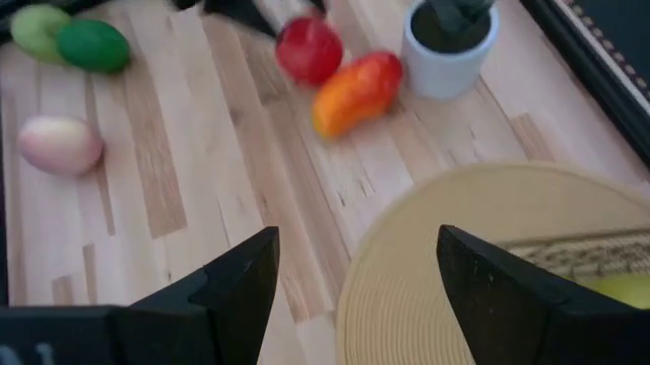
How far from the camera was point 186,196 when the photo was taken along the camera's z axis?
40.3cm

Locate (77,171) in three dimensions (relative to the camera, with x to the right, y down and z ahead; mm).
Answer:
(-311, -15, 404)

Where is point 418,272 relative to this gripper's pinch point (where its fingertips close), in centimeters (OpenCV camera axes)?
(8.2, 7.3, 23.4)

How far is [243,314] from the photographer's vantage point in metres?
0.075

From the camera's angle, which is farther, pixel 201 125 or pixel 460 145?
pixel 201 125

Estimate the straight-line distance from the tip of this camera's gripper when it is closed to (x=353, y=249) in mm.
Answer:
256

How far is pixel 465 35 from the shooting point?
333 mm

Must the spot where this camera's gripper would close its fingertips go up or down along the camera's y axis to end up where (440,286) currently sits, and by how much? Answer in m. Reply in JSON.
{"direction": "down", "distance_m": 0.086}

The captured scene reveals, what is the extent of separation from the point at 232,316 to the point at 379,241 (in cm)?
30.0

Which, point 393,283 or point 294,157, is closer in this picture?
point 393,283

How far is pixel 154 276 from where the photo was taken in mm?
378

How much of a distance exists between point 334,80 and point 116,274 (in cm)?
33.8

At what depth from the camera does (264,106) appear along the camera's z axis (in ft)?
1.399

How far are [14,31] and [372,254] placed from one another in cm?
55.2

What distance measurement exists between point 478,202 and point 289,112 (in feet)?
0.810

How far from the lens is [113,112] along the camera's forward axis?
0.455 m

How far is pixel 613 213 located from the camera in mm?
335

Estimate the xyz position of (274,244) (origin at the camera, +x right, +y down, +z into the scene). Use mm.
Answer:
(-16, 18, 98)

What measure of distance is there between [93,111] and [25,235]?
0.598ft

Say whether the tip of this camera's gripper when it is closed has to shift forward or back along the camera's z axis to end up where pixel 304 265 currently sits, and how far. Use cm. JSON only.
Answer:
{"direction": "forward", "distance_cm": 25.2}

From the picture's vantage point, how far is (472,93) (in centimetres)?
39.5

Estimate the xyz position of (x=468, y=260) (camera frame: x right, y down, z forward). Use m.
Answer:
(0.036, 0.020, 0.085)

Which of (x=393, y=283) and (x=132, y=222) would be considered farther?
(x=132, y=222)

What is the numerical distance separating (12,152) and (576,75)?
2.425ft

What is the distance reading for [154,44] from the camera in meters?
0.482
